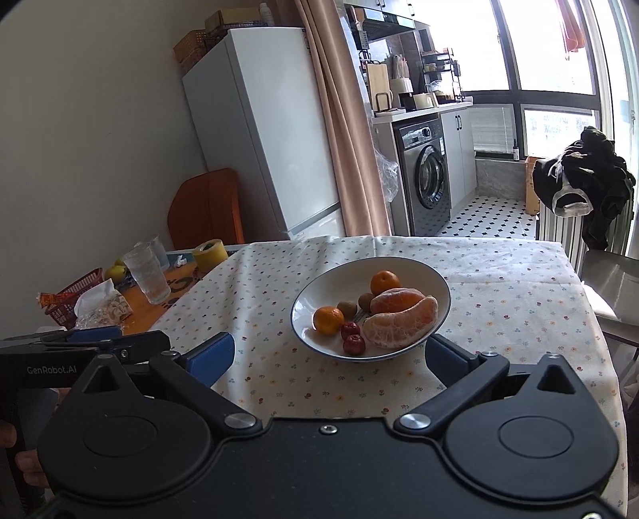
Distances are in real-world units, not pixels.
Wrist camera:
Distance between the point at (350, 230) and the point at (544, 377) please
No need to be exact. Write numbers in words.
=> one hundred thirty-six centimetres
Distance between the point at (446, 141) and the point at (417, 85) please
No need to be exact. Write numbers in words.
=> eighty-nine centimetres
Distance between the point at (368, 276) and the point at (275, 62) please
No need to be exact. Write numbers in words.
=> one hundred one centimetres
